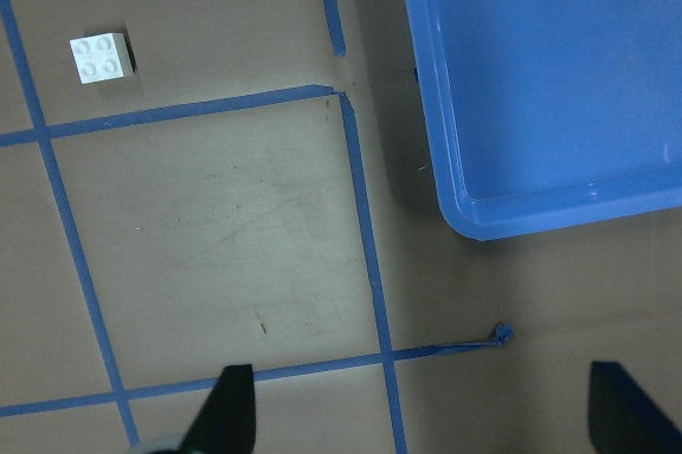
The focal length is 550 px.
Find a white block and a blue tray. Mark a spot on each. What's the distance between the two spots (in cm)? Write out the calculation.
White block: pixel (101, 54), depth ≈ 40.1 cm
Blue tray: pixel (585, 17), depth ≈ 41.7 cm
Gap across the image ≈ 36.1 cm
Depth gap = 41.7 - 40.1 = 1.6 cm
Distance = √(gap across the image² + depth gap²) = √(36.1² + 1.6²) = 36.1 cm
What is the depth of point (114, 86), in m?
0.425
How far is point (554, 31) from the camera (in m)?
0.419
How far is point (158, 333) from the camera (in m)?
0.474
